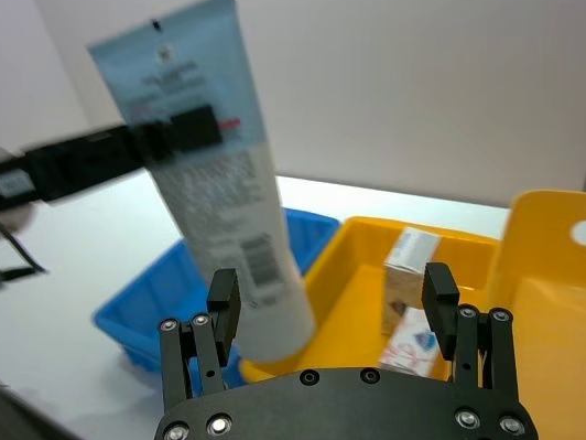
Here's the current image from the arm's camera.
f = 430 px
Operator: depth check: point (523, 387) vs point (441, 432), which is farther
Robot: Point (523, 387)
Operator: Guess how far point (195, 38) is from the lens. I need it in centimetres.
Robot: 18.2 centimeters
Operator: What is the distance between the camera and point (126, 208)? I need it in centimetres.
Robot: 79.9 centimeters
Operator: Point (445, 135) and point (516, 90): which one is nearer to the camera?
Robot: Point (516, 90)
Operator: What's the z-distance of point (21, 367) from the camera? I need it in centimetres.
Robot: 52.0 centimeters
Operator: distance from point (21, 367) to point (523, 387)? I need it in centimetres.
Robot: 54.9 centimeters
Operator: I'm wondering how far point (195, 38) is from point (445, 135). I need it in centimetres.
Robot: 45.2 centimeters
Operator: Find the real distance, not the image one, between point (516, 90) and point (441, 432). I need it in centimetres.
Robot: 48.6 centimeters
